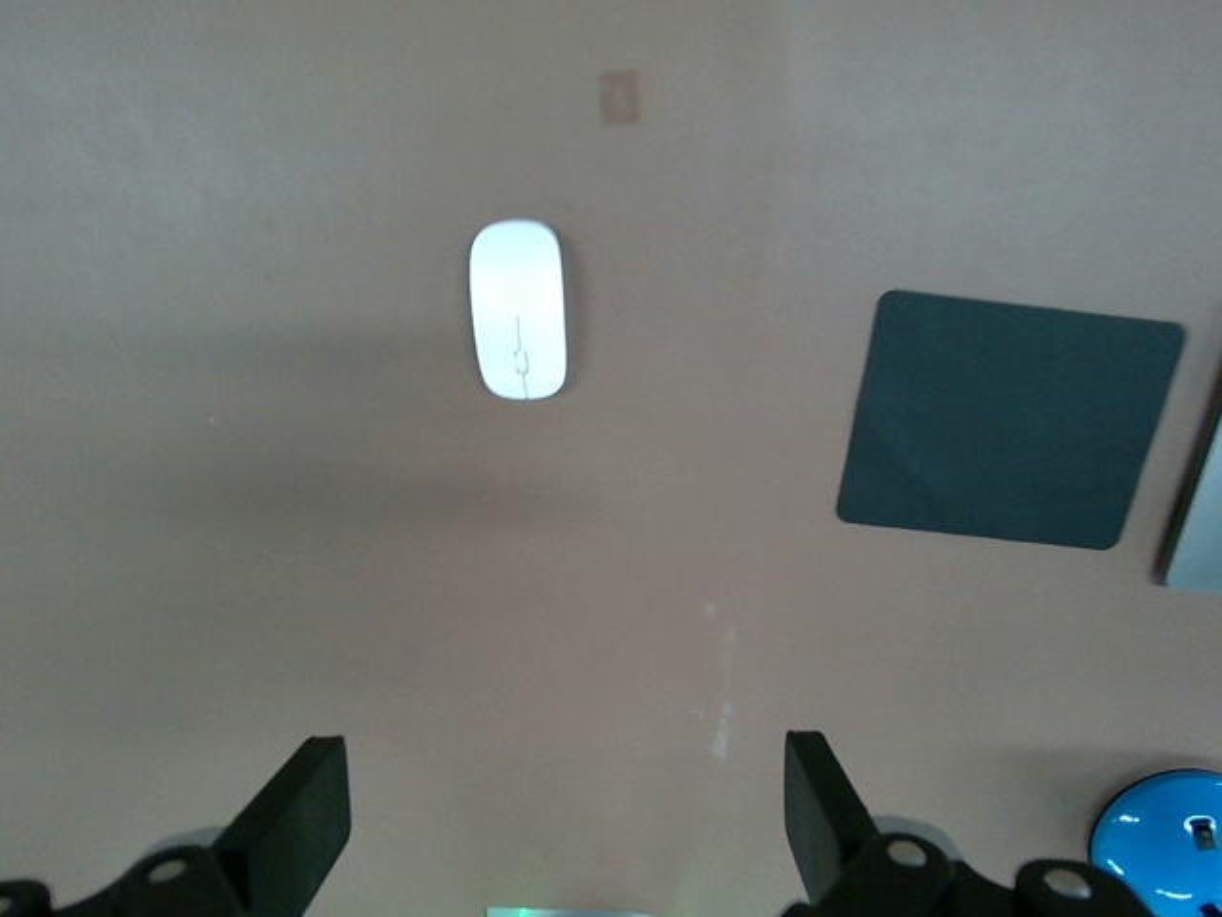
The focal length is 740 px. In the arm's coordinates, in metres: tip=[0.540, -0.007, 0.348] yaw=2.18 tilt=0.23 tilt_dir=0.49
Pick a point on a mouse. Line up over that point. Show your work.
Mouse: at (516, 253)
Going straight down, the gripper lands at: (615, 397)
Offset right in the image ~ -0.061 m
Offset up in the image ~ 0.095 m
Image right, in the arm's axes = (cos(yaw), sin(yaw)) = (cos(2.18), sin(2.18)) = (-0.572, 0.820)
Image up, in the arm's axes = (-sin(yaw), cos(yaw)) = (-0.820, -0.572)
Move = offset right * image right + offset up * image up = -0.061 * (-0.572, 0.820) + 0.095 * (-0.820, -0.572) = (-0.043, -0.104) m
Target = tip + move = (0.540, -0.007) + (-0.043, -0.104) = (0.497, -0.111) m
Distance to move = sqrt((-0.043)**2 + (-0.104)**2) = 0.113 m
Lined up already (within 0.02 m)? 0.113 >= 0.02, so no
